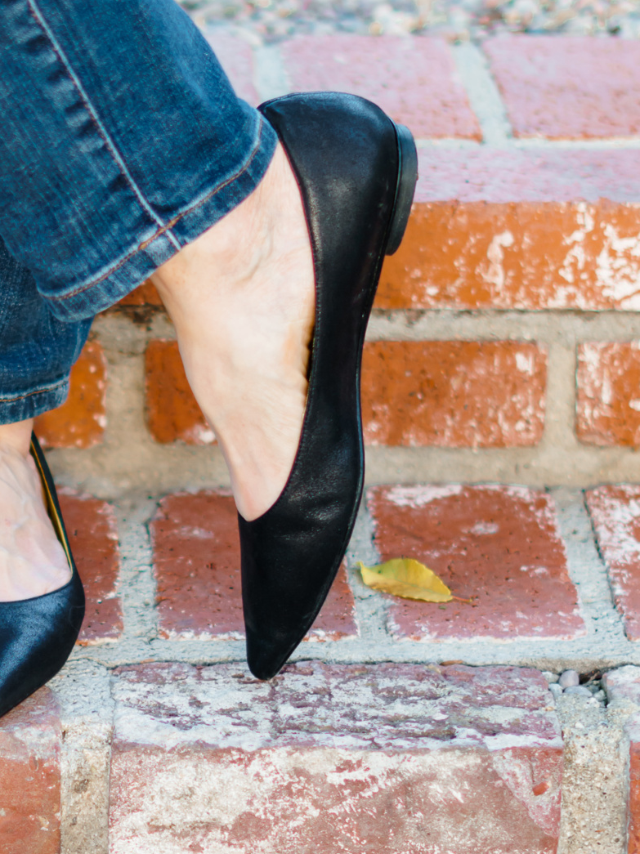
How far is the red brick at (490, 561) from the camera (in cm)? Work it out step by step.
Endpoints: (376, 547), (565, 549)
Real size: about 9.2 cm
Apparent size = sqrt((565 - 376)^2 + (549 - 547)^2) = 189 px
Focal length: about 3580 px
Distance from the camera = focal length * real size / apparent size = 3580 * 9.2 / 189 = 174.3 cm
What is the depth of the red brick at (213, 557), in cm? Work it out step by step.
Endpoints: (153, 565), (343, 565)
Real size: about 9.2 cm
Apparent size = 343 - 153 = 190 px
Distance from the camera = focal length * real size / apparent size = 3580 * 9.2 / 190 = 173.3 cm
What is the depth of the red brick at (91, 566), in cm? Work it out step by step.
Endpoints: (84, 498), (103, 642)
Real size: about 7.1 cm
Apparent size = sqrt((103 - 84)^2 + (642 - 498)^2) = 145 px
Distance from the camera = focal length * real size / apparent size = 3580 * 7.1 / 145 = 175.3 cm
